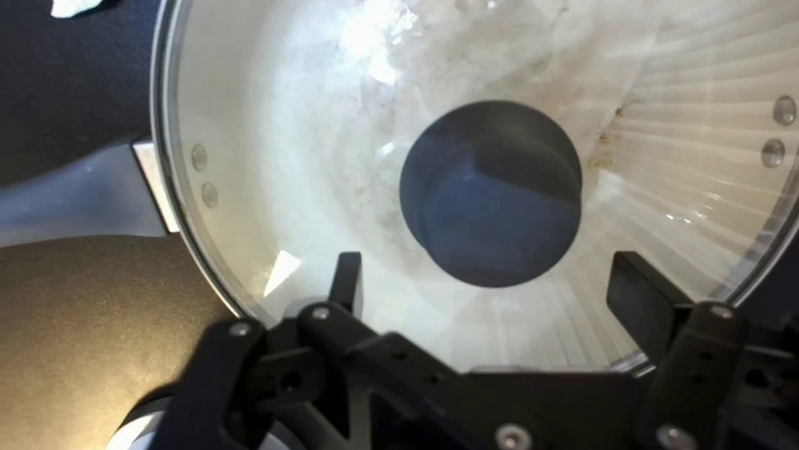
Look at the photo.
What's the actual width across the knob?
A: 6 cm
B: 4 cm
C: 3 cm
A
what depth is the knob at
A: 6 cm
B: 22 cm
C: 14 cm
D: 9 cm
C
